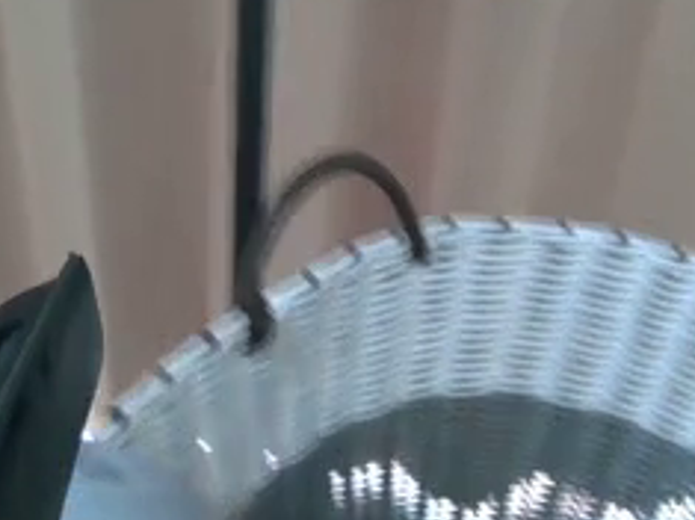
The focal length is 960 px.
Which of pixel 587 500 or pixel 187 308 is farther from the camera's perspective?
pixel 187 308

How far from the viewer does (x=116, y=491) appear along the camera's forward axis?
41.9cm

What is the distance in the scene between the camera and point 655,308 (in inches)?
26.29

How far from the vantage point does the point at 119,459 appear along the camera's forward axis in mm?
444

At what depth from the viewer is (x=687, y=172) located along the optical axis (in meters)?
0.848

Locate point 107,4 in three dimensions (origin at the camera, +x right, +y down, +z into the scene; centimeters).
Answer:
(-18.7, -20.0, 78.8)

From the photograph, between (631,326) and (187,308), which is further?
(187,308)

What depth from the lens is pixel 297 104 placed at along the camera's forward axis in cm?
82.4

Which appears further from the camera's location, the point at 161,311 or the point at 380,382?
the point at 161,311

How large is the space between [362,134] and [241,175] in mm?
280

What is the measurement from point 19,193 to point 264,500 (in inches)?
16.13

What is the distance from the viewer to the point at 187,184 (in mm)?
867

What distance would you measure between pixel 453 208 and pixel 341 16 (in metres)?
0.198

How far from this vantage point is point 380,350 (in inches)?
25.63

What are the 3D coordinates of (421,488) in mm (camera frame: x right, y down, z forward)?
(58, 177, 733)

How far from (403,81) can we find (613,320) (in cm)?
26.8

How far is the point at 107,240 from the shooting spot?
35.77 inches

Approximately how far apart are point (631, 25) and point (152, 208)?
0.439 metres

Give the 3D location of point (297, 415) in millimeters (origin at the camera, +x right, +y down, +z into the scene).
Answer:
(-31, 100, 615)

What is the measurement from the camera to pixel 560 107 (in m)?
0.820

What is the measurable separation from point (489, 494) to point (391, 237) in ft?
0.792
